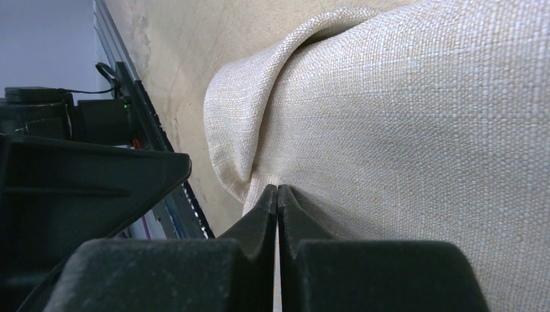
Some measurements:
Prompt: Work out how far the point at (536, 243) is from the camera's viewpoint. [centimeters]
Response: around 6.8cm

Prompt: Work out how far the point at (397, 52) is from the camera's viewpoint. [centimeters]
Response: around 7.5cm

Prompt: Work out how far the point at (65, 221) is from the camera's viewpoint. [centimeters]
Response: around 13.4cm

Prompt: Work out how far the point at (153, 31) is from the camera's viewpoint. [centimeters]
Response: around 29.9cm

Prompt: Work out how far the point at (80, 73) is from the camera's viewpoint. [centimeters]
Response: around 58.5cm

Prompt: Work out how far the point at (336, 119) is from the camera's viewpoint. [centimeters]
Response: around 10.0cm

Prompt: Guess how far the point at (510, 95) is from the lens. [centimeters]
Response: around 6.1cm

